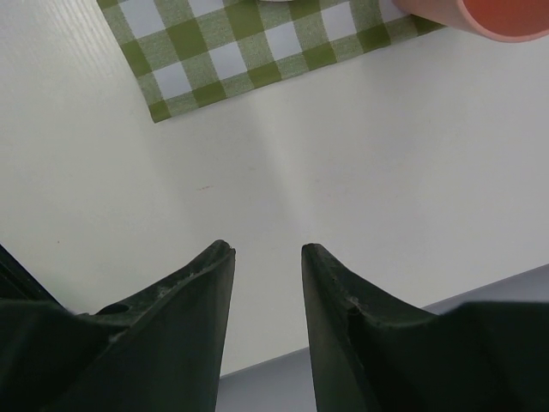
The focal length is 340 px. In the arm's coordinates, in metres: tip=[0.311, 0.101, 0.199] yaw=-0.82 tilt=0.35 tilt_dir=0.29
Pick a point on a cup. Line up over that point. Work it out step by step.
Cup: pixel (488, 17)
Spot straight below the gripper: (236, 117)
Error right in the image ≈ 0.159 m
Error up in the image ≈ 0.085 m
Image right, in the arm's axes = (cos(yaw), sin(yaw)) = (cos(-0.82), sin(-0.82)) = (0.682, -0.731)
Image up, in the arm's axes = (-sin(yaw), cos(yaw)) = (0.731, 0.682)
Move = error right × image right + error up × image up = 0.159 × (0.682, -0.731) + 0.085 × (0.731, 0.682) = (0.171, -0.058) m
New position = tip + move = (0.311, 0.101) + (0.171, -0.058) = (0.482, 0.043) m
Length of the move = √(0.171² + (-0.058)²) = 0.181 m
Lined up before the move (within 0.02 m)? 0.181 ≥ 0.02, so no
